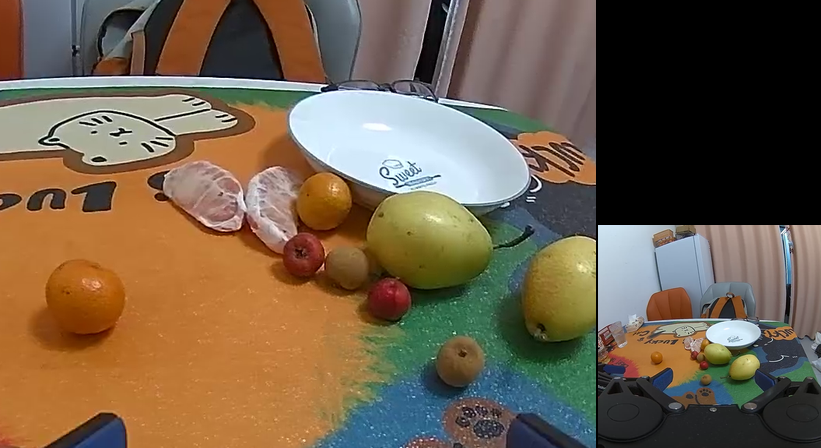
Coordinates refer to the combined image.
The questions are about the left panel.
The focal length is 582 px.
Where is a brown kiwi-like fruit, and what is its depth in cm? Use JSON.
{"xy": [346, 266], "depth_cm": 35.3}
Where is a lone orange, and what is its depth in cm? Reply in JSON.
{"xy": [86, 295], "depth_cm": 27.9}
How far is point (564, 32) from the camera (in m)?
1.764
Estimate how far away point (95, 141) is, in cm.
47.2
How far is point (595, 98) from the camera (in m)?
1.990
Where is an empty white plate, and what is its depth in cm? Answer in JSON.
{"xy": [407, 153], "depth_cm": 51.5}
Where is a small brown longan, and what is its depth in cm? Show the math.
Location: (459, 361)
Edge pixels: (441, 382), (476, 343)
Size in the image = √((476 − 441)² + (382 − 343)²) = 52 px
True size ≈ 2.9 cm
Distance = focal length × true size / size in the image = 582 × 2.9 / 52 = 32.5 cm
